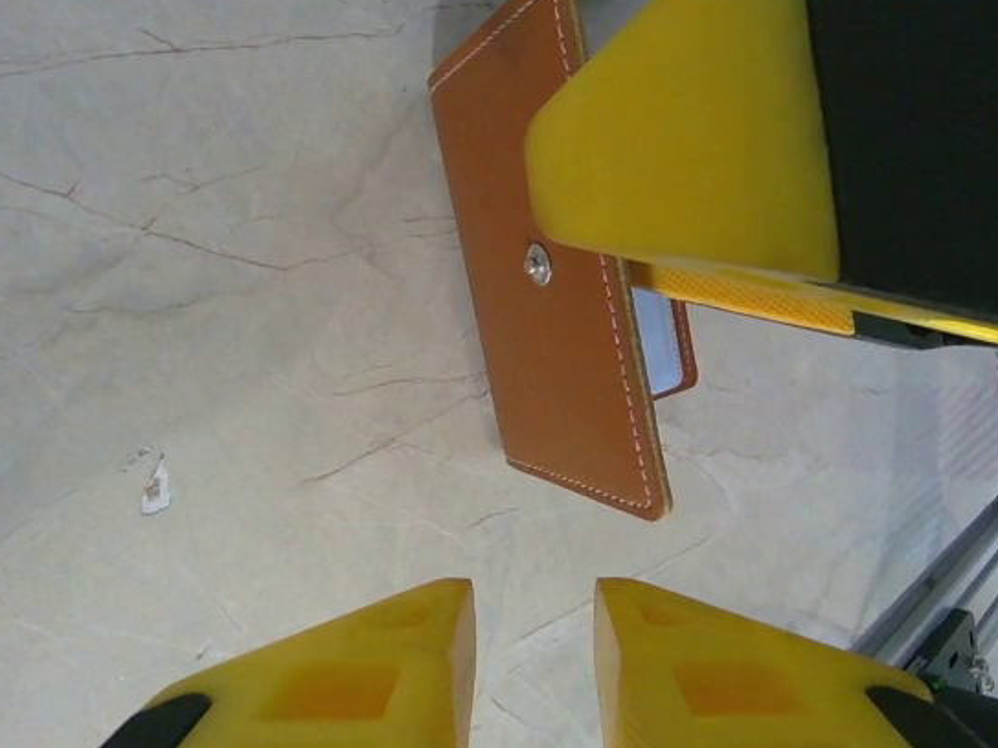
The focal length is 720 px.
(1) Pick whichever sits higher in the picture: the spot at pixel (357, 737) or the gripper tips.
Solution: The gripper tips.
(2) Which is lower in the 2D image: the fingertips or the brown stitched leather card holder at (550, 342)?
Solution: The fingertips.
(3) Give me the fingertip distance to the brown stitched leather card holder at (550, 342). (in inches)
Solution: Approximately 3.1 inches.
